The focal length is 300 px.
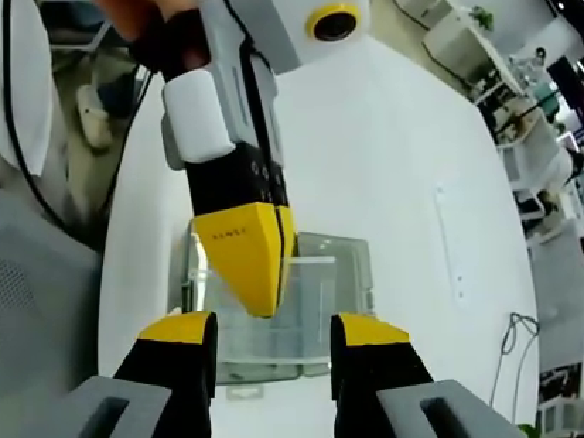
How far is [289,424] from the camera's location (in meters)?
0.29

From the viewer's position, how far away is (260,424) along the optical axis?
0.910 ft

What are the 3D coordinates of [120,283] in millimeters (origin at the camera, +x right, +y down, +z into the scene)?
(-169, 69, 261)

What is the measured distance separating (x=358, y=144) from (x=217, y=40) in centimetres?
44.4

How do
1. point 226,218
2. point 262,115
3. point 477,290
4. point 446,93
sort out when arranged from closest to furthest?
point 226,218 < point 262,115 < point 477,290 < point 446,93

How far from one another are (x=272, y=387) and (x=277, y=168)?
0.867ft

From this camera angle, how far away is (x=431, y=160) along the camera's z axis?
0.63 m

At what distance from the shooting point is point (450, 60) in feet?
10.08

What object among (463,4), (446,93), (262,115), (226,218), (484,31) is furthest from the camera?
(463,4)

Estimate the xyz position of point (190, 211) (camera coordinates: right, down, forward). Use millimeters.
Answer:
(-114, -7, 323)

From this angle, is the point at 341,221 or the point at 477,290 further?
the point at 477,290

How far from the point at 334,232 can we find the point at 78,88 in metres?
1.17

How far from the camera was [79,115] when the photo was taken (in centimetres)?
84.5

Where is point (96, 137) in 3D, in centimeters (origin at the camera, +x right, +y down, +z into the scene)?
(-70.4, -27.6, 88.6)

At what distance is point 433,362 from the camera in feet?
1.42

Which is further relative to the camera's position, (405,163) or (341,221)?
(405,163)

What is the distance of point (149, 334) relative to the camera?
84mm

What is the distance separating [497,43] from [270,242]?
6377 mm

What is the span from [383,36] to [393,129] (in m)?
2.75

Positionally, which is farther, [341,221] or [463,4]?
[463,4]

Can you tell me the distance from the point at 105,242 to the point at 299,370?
0.24 m

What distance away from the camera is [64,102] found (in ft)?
2.86

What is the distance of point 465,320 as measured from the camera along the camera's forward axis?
512 mm
